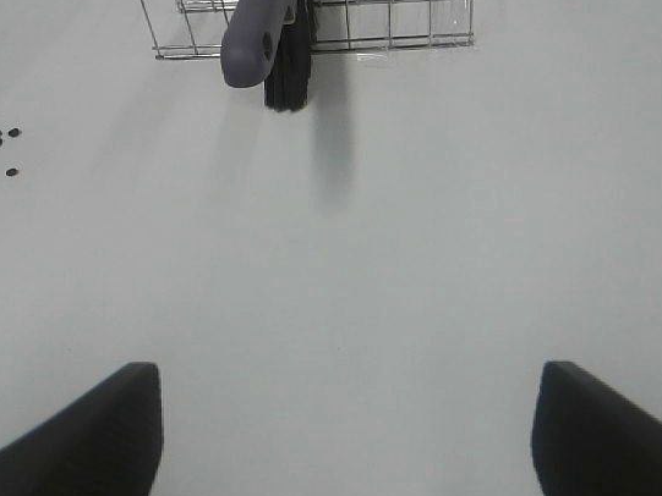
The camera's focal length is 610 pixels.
How far is the brush @ (267, 34) beyond where the jaws currently end, along the gripper axis? Use inches.
11.1 inches.

I need to line up with the brush @ (267, 34). How far sideways? Use inches.
1.6 inches left.

